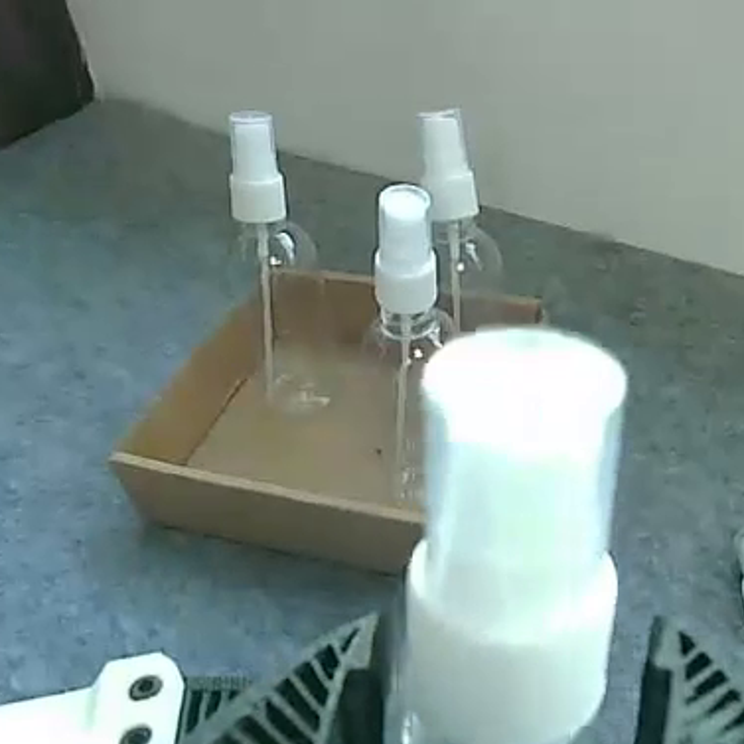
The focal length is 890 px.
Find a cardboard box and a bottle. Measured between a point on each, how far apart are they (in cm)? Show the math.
Cardboard box: pixel (257, 498), depth ≈ 35.7 cm
Bottle: pixel (297, 334), depth ≈ 42.9 cm
Offset in the image plane ≈ 7.7 cm
Depth offset = 42.9 - 35.7 = 7.2 cm
Distance = √(offset in the image plane² + depth offset²) = √(7.7² + 7.2²) = 10.5 cm
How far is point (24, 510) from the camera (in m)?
0.408
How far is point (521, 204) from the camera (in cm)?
56.0
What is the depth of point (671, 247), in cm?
52.2
